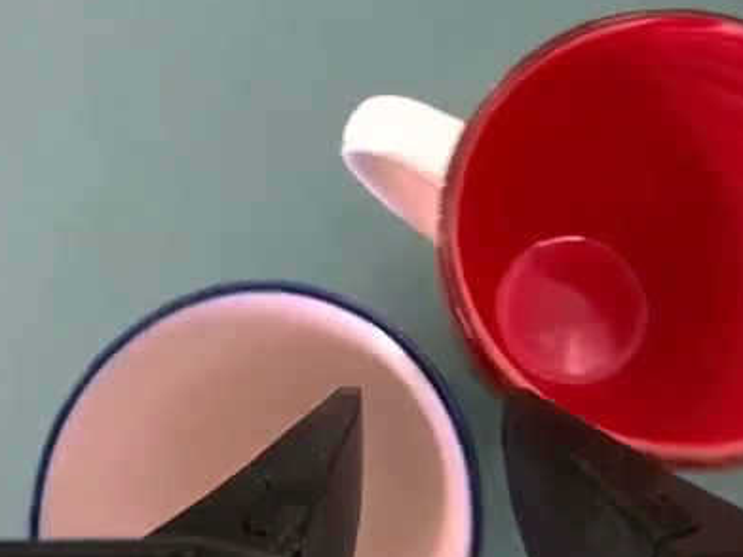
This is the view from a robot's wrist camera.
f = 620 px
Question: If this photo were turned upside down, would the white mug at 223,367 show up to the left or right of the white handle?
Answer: right

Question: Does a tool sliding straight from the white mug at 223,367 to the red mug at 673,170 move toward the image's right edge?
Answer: yes

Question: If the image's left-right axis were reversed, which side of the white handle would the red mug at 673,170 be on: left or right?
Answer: left

